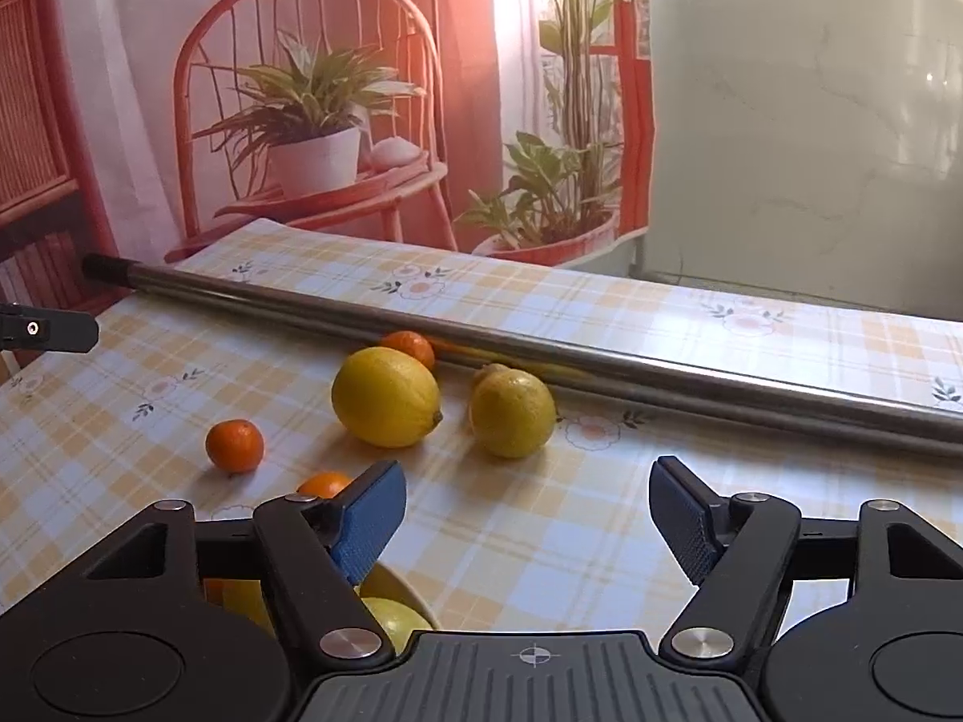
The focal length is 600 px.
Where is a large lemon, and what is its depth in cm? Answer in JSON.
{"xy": [384, 391], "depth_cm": 31.0}
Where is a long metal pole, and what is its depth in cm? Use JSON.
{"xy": [842, 417], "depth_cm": 29.6}
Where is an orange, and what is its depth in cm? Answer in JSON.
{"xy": [236, 445], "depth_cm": 30.5}
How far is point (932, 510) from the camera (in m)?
0.25
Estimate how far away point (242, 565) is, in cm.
8.1
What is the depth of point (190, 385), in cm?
39.4
